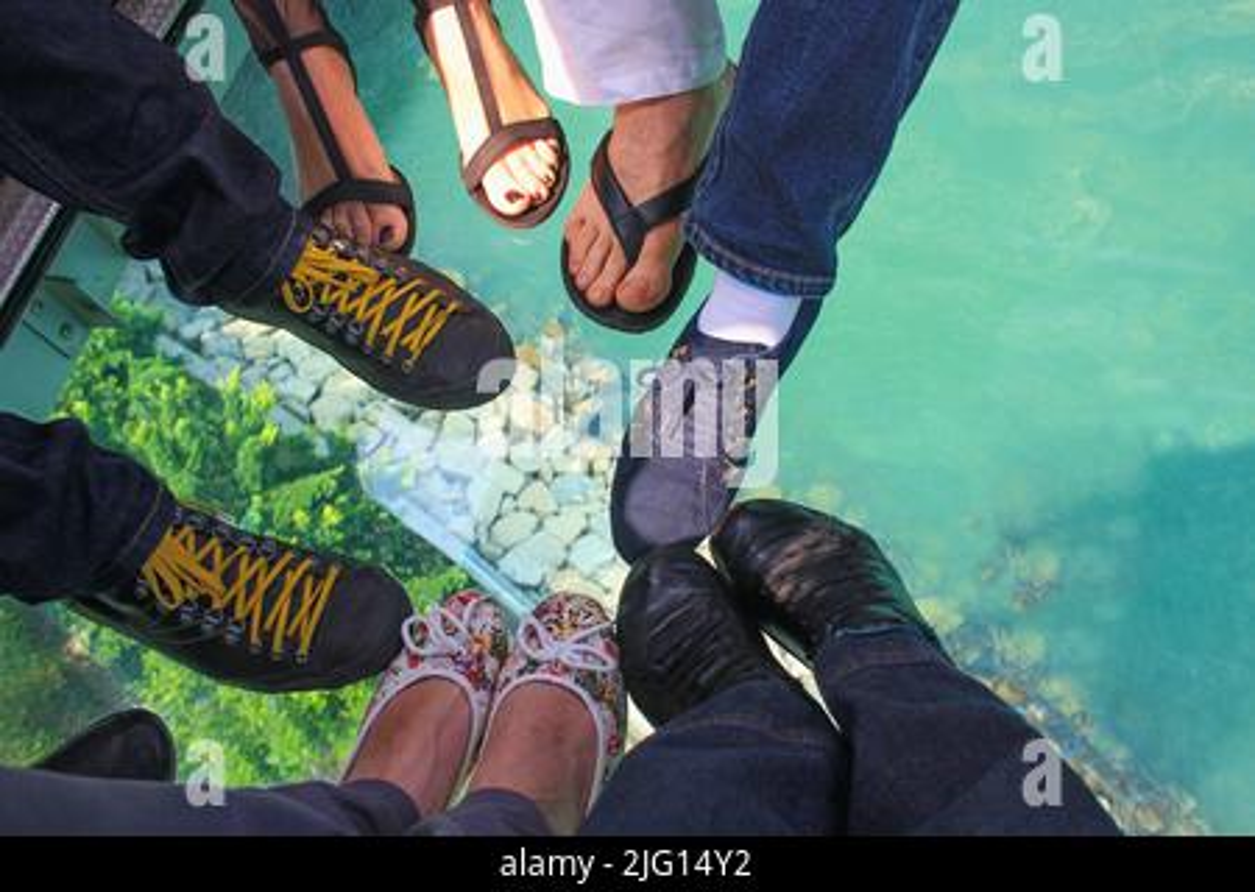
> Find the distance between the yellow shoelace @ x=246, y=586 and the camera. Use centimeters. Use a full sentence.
In this image, the depth of the yellow shoelace @ x=246, y=586 is roughly 122.9 cm.
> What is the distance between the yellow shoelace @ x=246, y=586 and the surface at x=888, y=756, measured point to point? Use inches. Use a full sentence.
As the crow flies, the yellow shoelace @ x=246, y=586 to the surface at x=888, y=756 is 20.7 in.
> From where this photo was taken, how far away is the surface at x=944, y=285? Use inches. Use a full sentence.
From the viewpoint of this photo, the surface at x=944, y=285 is 58.4 in away.
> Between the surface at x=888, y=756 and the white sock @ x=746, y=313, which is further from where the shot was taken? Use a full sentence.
From the camera's viewpoint, the farther of the white sock @ x=746, y=313 and the surface at x=888, y=756 is the white sock @ x=746, y=313.
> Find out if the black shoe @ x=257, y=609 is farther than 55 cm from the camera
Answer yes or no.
Yes
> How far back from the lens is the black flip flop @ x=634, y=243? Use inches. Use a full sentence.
In this image, the depth of the black flip flop @ x=634, y=243 is roughly 52.8 in.
